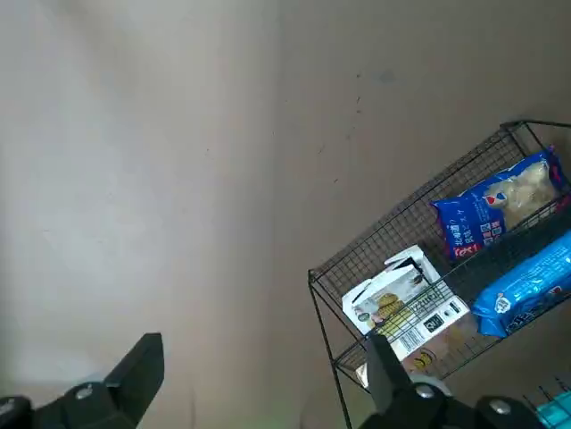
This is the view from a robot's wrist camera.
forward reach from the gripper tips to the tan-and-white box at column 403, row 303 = 378 mm
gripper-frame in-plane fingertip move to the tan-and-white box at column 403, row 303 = 192 mm to the right and 128 mm down
